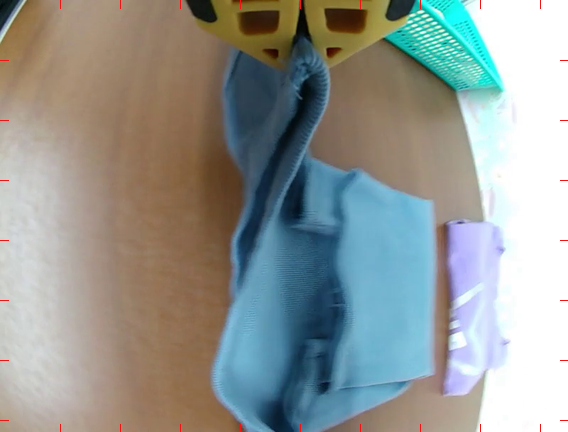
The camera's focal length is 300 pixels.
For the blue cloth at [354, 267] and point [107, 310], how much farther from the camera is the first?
Approx. 9.7cm

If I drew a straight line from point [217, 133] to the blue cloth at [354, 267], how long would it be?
Approx. 15.1cm

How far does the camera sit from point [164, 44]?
Approx. 19.6cm

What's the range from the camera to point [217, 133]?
Approx. 21.0cm

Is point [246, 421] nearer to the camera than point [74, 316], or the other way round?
Point [74, 316]

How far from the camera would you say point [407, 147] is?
Approx. 35.3cm

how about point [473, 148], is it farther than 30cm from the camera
Yes

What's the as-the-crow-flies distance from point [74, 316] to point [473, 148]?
Approx. 64.6cm

